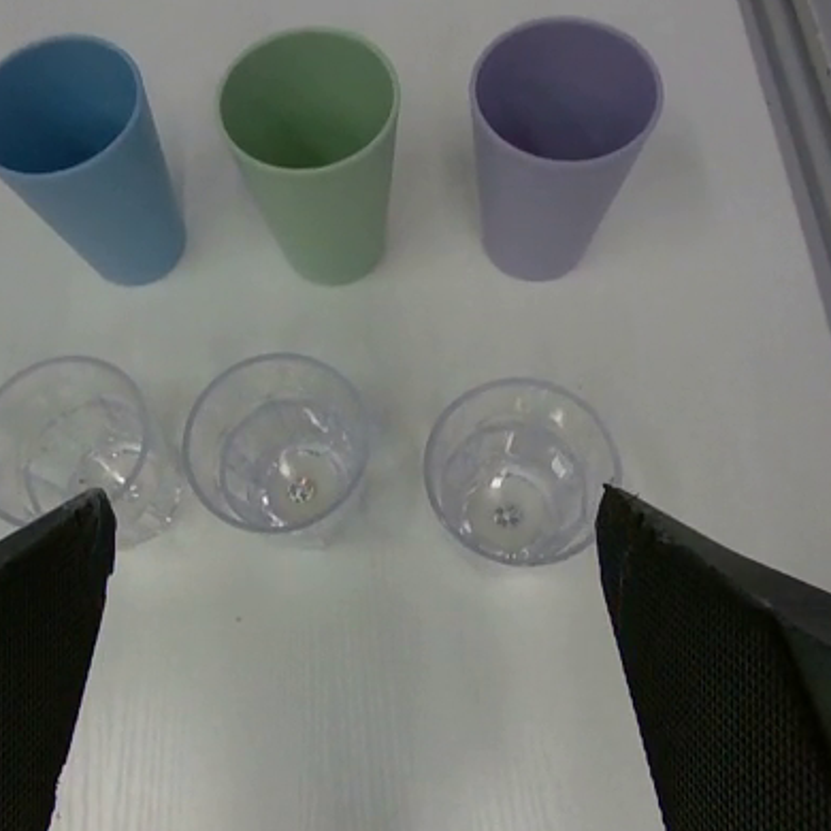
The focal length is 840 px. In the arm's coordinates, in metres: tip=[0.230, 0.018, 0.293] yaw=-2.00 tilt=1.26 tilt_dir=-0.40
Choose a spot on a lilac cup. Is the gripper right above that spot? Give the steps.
Lilac cup: at (565, 90)
Going straight down, the gripper lands at: (403, 653)
Error right in the image: about 0.090 m
Error up in the image: about 0.260 m
Image right, in the arm's axes = (cos(yaw), sin(yaw)) = (cos(-2.00), sin(-2.00)) = (-0.416, -0.909)
Image up, in the arm's axes = (-sin(yaw), cos(yaw)) = (0.909, -0.416)
Move = error right * image right + error up * image up = 0.090 * (-0.416, -0.909) + 0.260 * (0.909, -0.416) = (0.199, -0.190) m
Target = tip + move = (0.230, 0.018) + (0.199, -0.190) = (0.429, -0.172) m
Length of the move = sqrt(0.199^2 + (-0.190)^2) = 0.275 m
Lined up (within 0.02 m)? 0.275 >= 0.02, so no
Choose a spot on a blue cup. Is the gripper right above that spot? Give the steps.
Blue cup: at (58, 118)
Going straight down, the gripper lands at: (403, 653)
Error right in the image: about -0.176 m
Error up in the image: about 0.269 m
Image right, in the arm's axes = (cos(yaw), sin(yaw)) = (cos(-2.00), sin(-2.00)) = (-0.416, -0.909)
Image up, in the arm's axes = (-sin(yaw), cos(yaw)) = (0.909, -0.416)
Move = error right * image right + error up * image up = -0.176 * (-0.416, -0.909) + 0.269 * (0.909, -0.416) = (0.318, 0.048) m
Target = tip + move = (0.230, 0.018) + (0.318, 0.048) = (0.548, 0.066) m
Length of the move = sqrt(0.318^2 + 0.048^2) = 0.322 m
Lined up (within 0.02 m)? 0.322 >= 0.02, so no
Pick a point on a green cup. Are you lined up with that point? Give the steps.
Green cup: at (310, 96)
Going straight down, the gripper lands at: (403, 653)
Error right in the image: about -0.039 m
Error up in the image: about 0.268 m
Image right, in the arm's axes = (cos(yaw), sin(yaw)) = (cos(-2.00), sin(-2.00)) = (-0.416, -0.909)
Image up, in the arm's axes = (-sin(yaw), cos(yaw)) = (0.909, -0.416)
Move = error right * image right + error up * image up = -0.039 * (-0.416, -0.909) + 0.268 * (0.909, -0.416) = (0.260, -0.076) m
Target = tip + move = (0.230, 0.018) + (0.260, -0.076) = (0.490, -0.058) m
Length of the move = sqrt(0.260^2 + (-0.076)^2) = 0.271 m
Lined up (within 0.02 m)? 0.271 >= 0.02, so no
